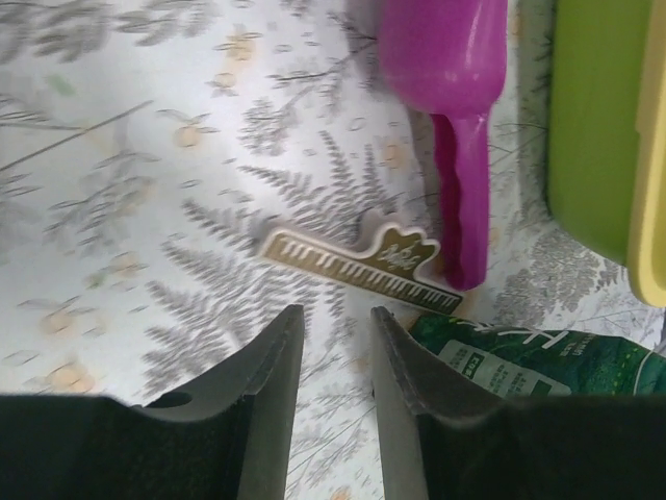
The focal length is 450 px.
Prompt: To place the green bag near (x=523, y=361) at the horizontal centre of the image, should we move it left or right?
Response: left

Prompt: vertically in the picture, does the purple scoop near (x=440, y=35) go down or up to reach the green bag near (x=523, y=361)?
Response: down

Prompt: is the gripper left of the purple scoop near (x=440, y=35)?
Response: yes

